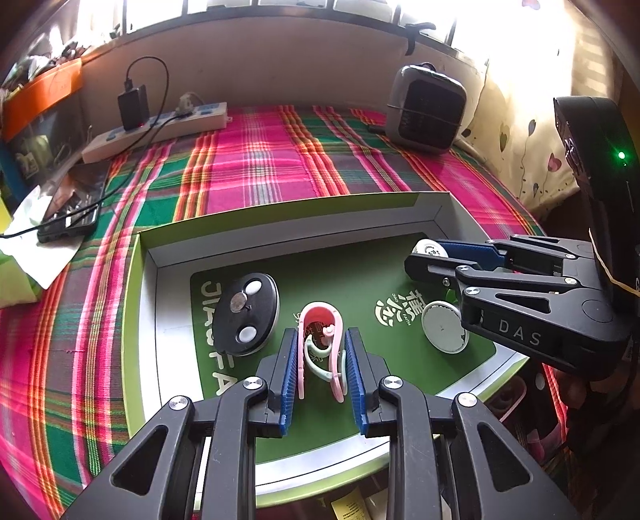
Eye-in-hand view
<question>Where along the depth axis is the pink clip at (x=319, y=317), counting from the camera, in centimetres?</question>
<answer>Looks like 12.2 centimetres.</answer>
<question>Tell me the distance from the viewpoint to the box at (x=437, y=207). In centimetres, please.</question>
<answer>The box at (x=437, y=207) sits about 19.5 centimetres away.</answer>
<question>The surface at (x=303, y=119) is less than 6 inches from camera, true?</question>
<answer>no</answer>
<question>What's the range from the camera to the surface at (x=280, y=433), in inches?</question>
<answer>The surface at (x=280, y=433) sits about 2.5 inches away.</answer>
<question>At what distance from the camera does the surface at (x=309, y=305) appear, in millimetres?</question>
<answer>The depth is 122 millimetres.</answer>
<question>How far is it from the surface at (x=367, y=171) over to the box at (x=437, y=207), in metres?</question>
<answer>Somewhere around 0.093 metres.</answer>
